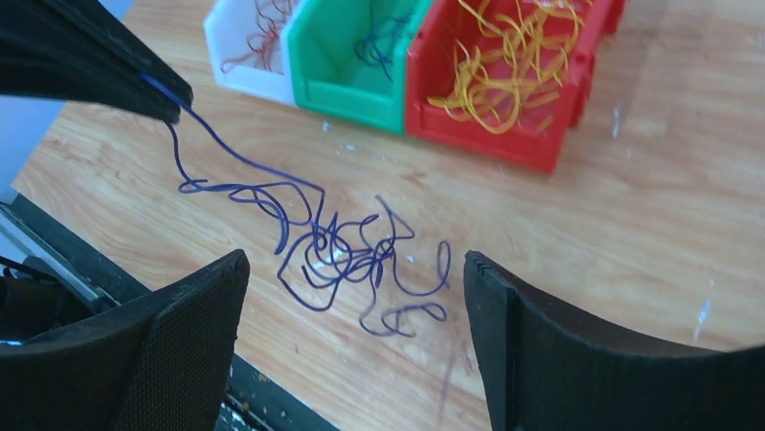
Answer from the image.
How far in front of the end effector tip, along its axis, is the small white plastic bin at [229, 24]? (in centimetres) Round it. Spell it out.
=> Thirty-four centimetres
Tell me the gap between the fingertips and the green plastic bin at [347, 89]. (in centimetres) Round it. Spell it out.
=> Twenty-four centimetres
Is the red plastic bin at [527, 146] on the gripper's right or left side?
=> Right
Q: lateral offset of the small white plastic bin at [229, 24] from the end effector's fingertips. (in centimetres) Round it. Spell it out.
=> Left fifteen centimetres
